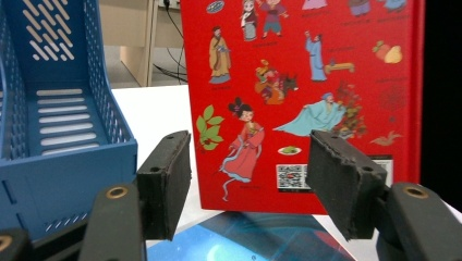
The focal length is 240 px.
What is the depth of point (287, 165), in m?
0.198
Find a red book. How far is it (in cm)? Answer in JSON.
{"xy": [304, 82], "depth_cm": 18.3}
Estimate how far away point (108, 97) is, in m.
0.254
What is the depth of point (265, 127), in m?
0.197
